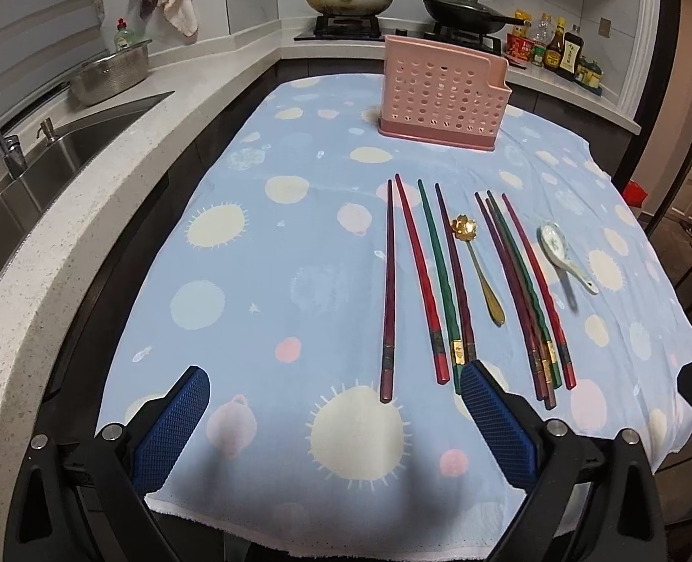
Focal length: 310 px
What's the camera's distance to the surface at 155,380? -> That's 18.8 centimetres.
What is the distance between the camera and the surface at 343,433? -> Looks like 17.6 centimetres.
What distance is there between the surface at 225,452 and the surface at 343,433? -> I'd say 7.7 centimetres.
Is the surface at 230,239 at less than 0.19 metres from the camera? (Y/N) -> N
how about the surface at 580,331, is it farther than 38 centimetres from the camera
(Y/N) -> N
